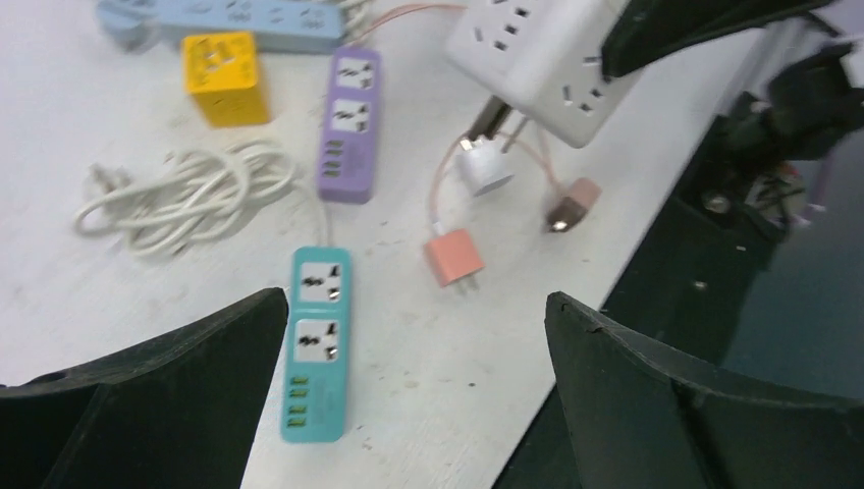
- The purple power strip width? In inches, please.
- roughly 2.0 in
- The yellow cube width? In inches, please.
- roughly 2.5 in
- So how far is the yellow cube at (226, 89) from the purple power strip at (349, 138)? In inches, please.
- roughly 4.4 in
- What's the z-distance of the yellow cube from the camera? In inches, please.
- roughly 15.0 in
